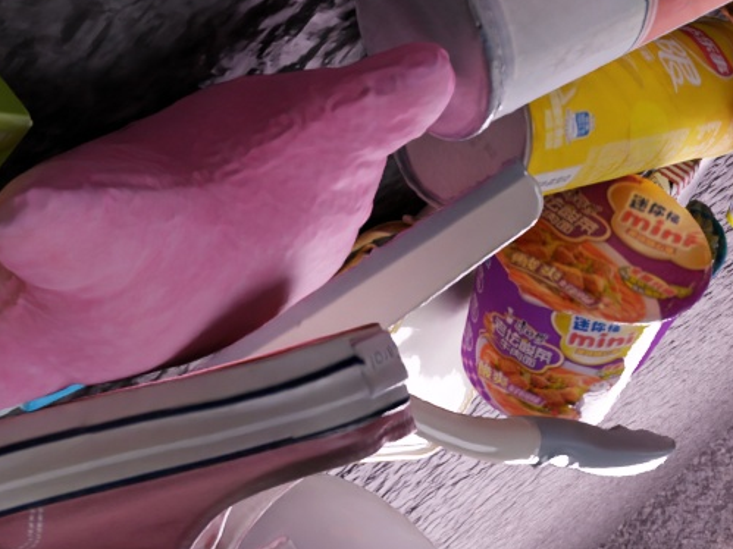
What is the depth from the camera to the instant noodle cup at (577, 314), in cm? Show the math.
Edges: (666, 188), (491, 406)
Physical size across the view: about 13.3 cm
Size in the image = sqrt((666 - 491)^2 + (406 - 188)^2) = 280 px
Focal length: about 1350 px
Depth = focal length * physical size / size in the image = 1350 * 13.3 / 280 = 64.1 cm
